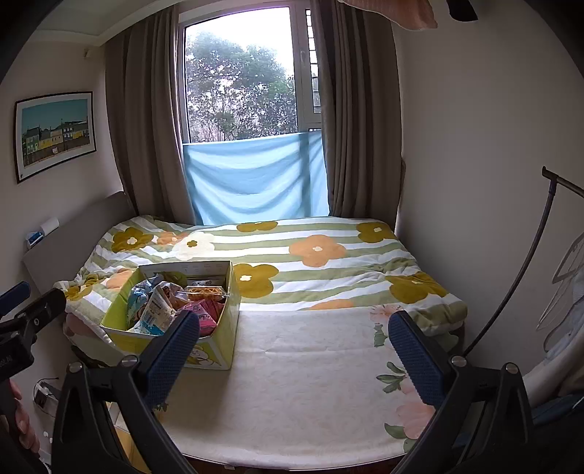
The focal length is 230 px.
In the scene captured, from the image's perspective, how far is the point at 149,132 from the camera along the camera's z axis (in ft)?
4.107

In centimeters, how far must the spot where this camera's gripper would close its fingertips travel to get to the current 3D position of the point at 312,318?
43.7

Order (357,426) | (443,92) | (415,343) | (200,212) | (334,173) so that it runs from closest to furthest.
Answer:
1. (415,343)
2. (357,426)
3. (443,92)
4. (334,173)
5. (200,212)

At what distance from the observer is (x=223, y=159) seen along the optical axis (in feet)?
5.024

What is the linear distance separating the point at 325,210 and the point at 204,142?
110.1cm

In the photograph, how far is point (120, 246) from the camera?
3.679 feet

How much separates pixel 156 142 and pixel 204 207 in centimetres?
67.7

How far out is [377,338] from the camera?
0.462 metres

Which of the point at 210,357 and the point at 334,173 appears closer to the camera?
the point at 210,357

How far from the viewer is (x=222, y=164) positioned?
154.8 centimetres

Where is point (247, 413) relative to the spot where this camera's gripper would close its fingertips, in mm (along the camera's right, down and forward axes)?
(-86, 267, 196)

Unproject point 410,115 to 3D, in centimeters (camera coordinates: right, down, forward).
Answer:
(72.3, -82.0, 105.5)

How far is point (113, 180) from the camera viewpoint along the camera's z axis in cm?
129.3

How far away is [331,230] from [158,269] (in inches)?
38.94

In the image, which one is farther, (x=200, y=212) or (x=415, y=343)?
(x=200, y=212)

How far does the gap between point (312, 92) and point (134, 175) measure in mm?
1471

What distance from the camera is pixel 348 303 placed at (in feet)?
2.479

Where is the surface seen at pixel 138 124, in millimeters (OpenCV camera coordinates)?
(-1146, -928, 1175)

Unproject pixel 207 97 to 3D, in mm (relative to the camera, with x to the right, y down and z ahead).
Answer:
(-643, -1139, 1312)

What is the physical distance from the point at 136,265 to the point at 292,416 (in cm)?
113.5

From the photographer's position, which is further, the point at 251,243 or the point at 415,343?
the point at 251,243

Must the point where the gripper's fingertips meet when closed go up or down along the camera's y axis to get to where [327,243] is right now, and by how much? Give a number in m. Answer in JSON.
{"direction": "up", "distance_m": 0.068}

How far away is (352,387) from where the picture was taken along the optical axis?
36.3 cm

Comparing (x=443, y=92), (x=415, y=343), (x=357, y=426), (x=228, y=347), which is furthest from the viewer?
(x=443, y=92)

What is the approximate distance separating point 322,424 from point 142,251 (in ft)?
4.333

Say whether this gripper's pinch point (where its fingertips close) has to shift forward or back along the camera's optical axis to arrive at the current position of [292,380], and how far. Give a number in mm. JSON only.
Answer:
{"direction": "forward", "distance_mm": 262}

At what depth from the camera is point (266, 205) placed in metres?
1.717
